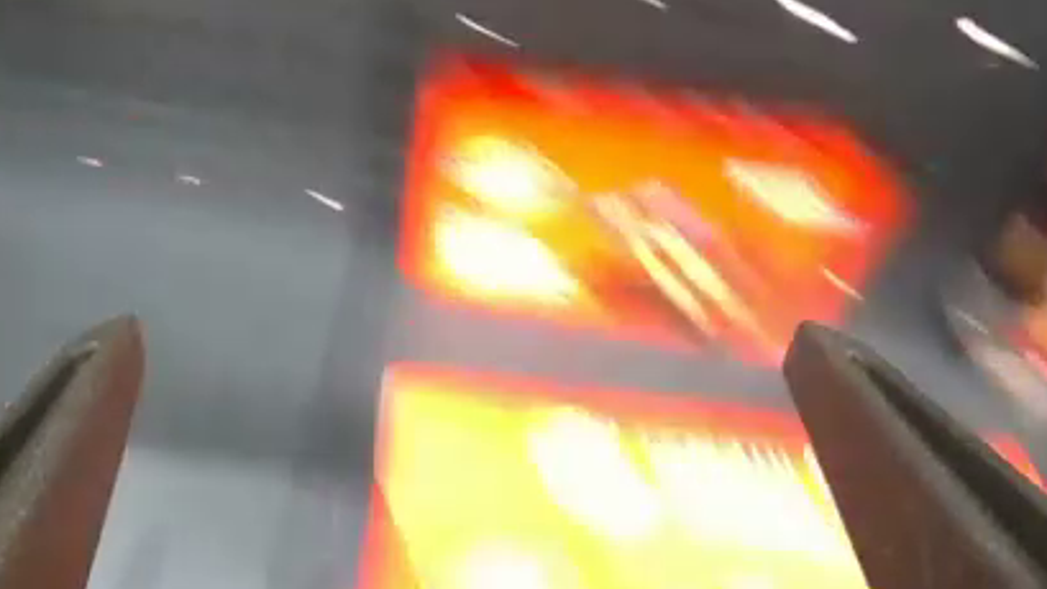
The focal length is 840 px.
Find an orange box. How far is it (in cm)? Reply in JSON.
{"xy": [638, 213], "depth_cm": 36.5}
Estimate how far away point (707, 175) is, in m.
0.352
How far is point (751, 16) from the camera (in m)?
0.338
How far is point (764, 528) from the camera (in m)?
0.247
